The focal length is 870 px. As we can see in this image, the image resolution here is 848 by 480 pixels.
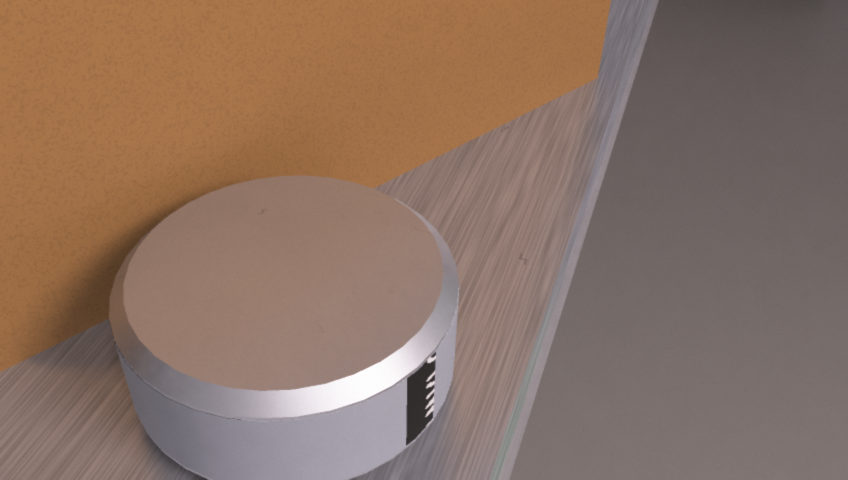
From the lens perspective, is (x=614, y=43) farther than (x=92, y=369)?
Yes

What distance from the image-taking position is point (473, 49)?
0.294 m

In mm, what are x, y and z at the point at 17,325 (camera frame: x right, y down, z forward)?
(-106, 22, 227)

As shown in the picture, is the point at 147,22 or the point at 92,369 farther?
the point at 92,369

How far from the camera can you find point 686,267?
138.9cm

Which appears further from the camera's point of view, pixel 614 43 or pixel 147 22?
pixel 614 43

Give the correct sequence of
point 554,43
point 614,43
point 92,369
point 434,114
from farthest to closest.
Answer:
point 614,43, point 554,43, point 434,114, point 92,369

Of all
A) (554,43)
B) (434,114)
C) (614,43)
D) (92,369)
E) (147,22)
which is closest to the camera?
(147,22)

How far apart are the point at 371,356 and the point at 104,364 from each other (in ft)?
0.282

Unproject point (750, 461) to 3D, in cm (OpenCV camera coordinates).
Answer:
(41.7, 28.3, 110.8)

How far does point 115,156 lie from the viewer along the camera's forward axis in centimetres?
22.1

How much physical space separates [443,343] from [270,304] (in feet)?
0.136

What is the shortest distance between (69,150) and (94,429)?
0.070 m

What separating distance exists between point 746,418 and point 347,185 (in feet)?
3.470

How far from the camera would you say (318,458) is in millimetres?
194

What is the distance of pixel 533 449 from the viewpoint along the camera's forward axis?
111.4cm

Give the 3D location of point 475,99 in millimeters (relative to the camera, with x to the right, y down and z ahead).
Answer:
(18, -50, 309)

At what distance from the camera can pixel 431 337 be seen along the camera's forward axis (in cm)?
19.9

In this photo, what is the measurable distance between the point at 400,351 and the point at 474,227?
95mm

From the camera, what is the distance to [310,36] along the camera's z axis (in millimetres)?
244

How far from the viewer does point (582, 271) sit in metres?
1.376

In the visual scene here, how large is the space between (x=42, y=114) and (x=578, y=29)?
0.662ft

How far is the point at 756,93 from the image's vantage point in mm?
1810
